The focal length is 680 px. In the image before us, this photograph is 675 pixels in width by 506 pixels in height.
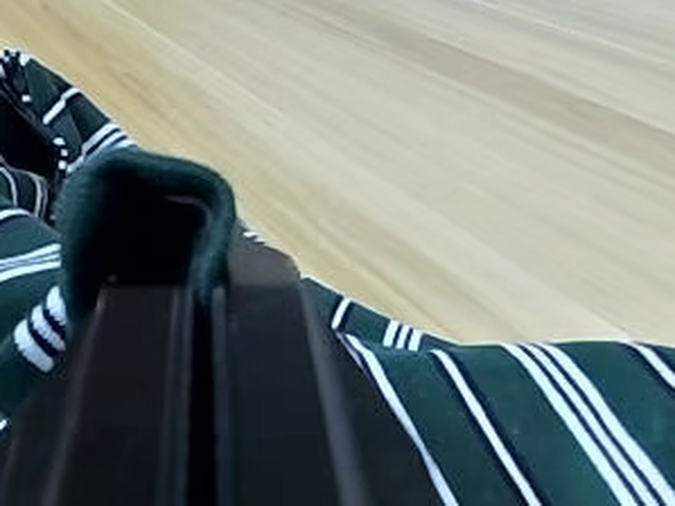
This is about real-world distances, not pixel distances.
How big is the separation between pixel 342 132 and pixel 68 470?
0.906 feet

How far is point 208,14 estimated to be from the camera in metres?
0.44

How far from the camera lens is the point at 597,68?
385mm

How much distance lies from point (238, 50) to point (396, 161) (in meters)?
0.14

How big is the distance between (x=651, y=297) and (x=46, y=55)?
32.4 centimetres

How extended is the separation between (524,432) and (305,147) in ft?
0.59

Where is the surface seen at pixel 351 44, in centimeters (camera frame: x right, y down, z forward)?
(0.8, -12.3, 40.3)

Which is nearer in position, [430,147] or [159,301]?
[159,301]

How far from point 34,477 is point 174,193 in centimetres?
4.2

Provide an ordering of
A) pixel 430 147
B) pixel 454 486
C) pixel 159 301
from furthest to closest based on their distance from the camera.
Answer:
pixel 430 147 > pixel 454 486 > pixel 159 301

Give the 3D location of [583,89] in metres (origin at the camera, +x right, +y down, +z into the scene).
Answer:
(0.121, -0.083, 0.365)

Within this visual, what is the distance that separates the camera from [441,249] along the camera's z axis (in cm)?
26.2

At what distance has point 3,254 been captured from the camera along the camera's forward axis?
165mm

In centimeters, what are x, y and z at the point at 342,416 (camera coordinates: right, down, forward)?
(0.0, 1.6, 7.0)

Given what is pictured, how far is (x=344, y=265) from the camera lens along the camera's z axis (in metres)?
0.25

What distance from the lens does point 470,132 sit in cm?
32.9

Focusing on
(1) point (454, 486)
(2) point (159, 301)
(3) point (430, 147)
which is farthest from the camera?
(3) point (430, 147)

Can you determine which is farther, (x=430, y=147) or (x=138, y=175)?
(x=430, y=147)

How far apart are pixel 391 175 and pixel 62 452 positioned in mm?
245

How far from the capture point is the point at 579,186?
11.73 inches

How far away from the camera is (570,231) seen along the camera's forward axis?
0.902 feet

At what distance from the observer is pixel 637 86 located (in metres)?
0.37
